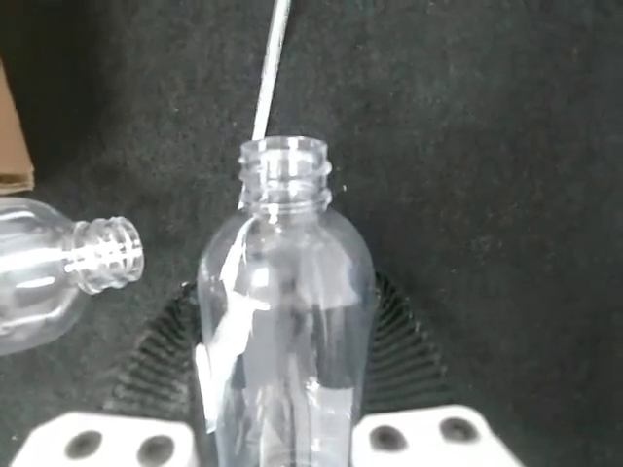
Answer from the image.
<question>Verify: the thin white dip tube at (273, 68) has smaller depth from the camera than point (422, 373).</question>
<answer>no</answer>
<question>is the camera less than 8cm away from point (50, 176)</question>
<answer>no</answer>
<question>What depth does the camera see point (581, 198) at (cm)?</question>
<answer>It's roughly 14.1cm from the lens.</answer>
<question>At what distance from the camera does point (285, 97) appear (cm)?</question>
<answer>Somewhere near 13.7cm.</answer>
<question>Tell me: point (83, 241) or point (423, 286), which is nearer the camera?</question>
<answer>Point (83, 241) is nearer.</answer>
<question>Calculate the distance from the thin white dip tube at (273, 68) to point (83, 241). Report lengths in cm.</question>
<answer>Looks like 7.5cm.</answer>
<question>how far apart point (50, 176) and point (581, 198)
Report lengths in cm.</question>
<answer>I get 16.8cm.</answer>
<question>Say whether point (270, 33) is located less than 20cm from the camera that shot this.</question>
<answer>yes</answer>
